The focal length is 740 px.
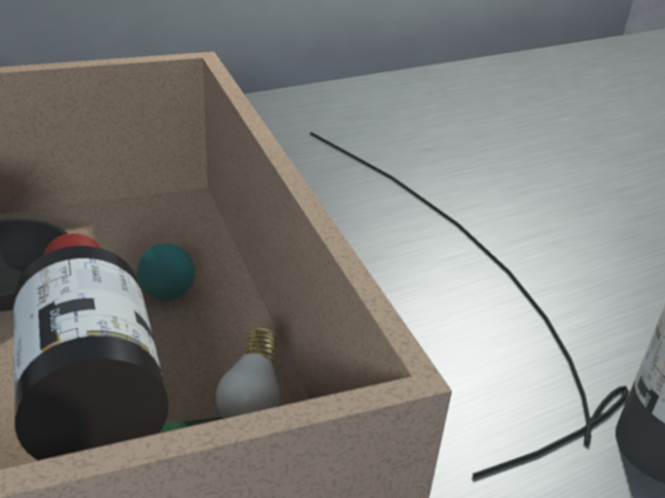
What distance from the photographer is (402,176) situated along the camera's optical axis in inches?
27.37

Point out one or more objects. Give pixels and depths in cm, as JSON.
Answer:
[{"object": "bottle", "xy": [83, 352], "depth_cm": 28.1}, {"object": "bulb", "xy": [251, 378], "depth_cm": 38.0}, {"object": "ball", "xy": [165, 271], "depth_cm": 49.0}]

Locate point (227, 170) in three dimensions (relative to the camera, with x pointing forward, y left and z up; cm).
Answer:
(56.4, 8.1, 6.0)

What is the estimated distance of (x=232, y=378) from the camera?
0.382m

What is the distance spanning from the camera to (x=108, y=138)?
0.592 metres

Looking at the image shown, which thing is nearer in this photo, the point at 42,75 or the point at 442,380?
the point at 442,380

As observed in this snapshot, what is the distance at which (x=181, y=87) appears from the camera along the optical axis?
591 mm

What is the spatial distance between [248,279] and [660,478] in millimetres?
294

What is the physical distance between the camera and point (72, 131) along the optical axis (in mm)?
578

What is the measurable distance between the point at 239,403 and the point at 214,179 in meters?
0.281

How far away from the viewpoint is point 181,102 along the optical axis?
598 millimetres

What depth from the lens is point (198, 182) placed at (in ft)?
2.111

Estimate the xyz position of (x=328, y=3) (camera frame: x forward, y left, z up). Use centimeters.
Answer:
(93.4, 0.5, 30.9)

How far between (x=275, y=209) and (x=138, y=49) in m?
0.479

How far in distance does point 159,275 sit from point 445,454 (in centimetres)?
21.6

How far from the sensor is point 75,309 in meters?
0.303
